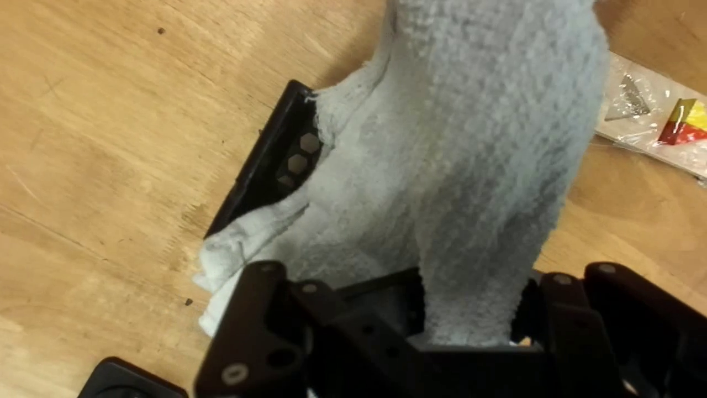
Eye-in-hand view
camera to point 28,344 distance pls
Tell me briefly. Estimated at 31.1 centimeters.
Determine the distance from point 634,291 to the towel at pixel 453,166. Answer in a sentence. They're about 6.0 centimeters apart.
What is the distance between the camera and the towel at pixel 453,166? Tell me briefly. Depth: 11.6 centimeters.
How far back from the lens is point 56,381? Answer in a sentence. The depth is 31.9 centimeters.
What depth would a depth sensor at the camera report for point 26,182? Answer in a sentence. Point 26,182 sits about 28.7 centimeters away.
